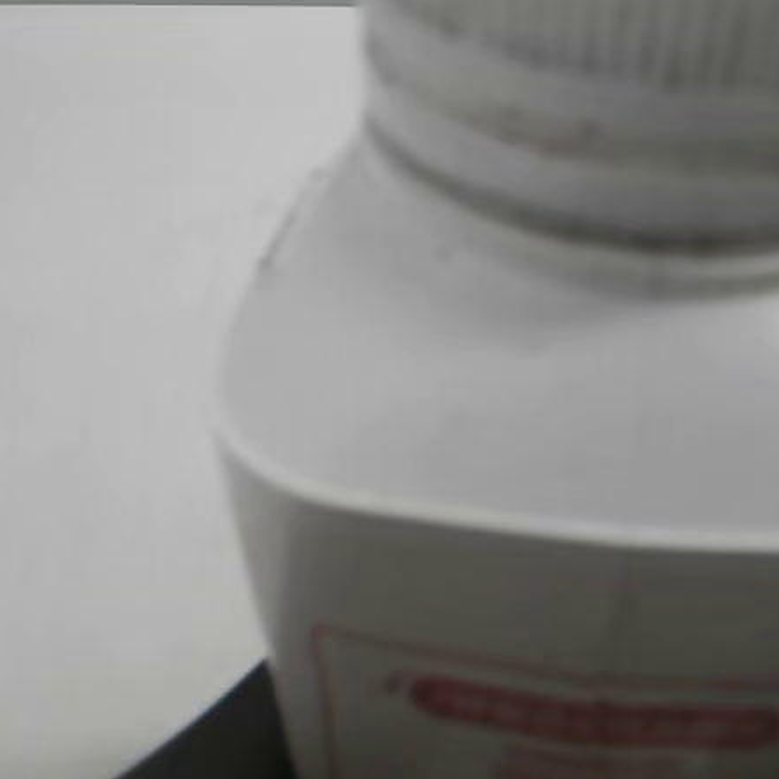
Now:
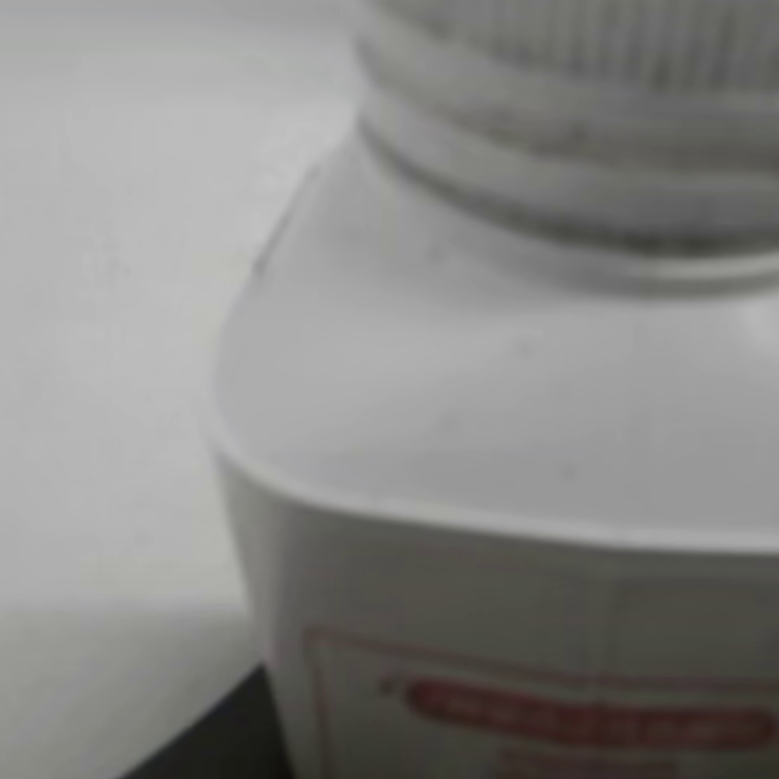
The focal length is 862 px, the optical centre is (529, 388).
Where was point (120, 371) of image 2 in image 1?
[164, 507]
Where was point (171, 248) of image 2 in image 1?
[204, 383]
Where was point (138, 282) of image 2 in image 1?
[176, 418]
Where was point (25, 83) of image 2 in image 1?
[62, 223]
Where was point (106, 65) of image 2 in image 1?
[136, 202]
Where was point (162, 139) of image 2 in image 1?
[191, 274]
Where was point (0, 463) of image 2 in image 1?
[62, 602]
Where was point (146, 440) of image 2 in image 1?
[191, 574]
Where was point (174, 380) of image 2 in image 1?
[213, 514]
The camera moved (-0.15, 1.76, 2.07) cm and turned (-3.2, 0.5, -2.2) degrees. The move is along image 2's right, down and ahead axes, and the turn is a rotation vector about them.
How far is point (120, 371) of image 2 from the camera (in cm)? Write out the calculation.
Match in image 1: (164, 507)
Lens distortion: small
With the camera's turn undone = (164, 507) rotated by (3.2, -0.5, 2.2) degrees = (154, 444)
Disparity in y = 444 - 371 = 73 px
Pixels from centre = 444 - 388 = 56 px
Depth = (focal length × move down - pixels from centre × move ahead) / disparity = (862 × 1.76 - 56 × 2.07) / 73 = (1517.12 - 115.92) / 73 = 1401.2 / 73 = 19.2 cm
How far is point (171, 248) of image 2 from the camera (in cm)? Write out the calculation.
Match in image 1: (204, 383)
Lens distortion: small
With the camera's turn undone = (204, 383) rotated by (3.2, -0.5, 2.2) degrees = (196, 322)
Disparity in y = 322 - 248 = 74 px
Pixels from centre = 322 - 388 = -66 px
Depth = (focal length × move down - pixels from centre × move ahead) / disparity = (862 × 1.76 - (-66) × 2.07) / 74 = (1517.12 - (-136.62)) / 74 = 1653.74 / 74 = 22.3 cm
